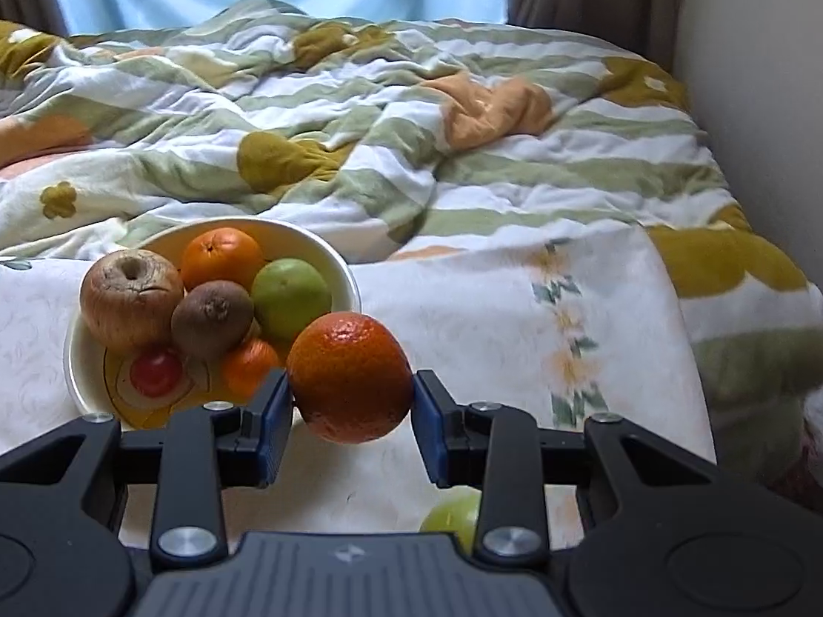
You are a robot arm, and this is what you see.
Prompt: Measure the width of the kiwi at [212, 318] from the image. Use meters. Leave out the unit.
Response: 0.052

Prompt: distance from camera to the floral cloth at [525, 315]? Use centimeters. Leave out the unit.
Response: 35.8

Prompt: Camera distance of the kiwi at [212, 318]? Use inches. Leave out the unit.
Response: 11.9

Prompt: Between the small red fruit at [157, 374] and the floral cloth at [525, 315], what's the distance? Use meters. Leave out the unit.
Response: 0.241

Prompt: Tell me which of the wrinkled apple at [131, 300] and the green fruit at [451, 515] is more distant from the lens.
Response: wrinkled apple

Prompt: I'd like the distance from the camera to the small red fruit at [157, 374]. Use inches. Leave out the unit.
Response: 12.5

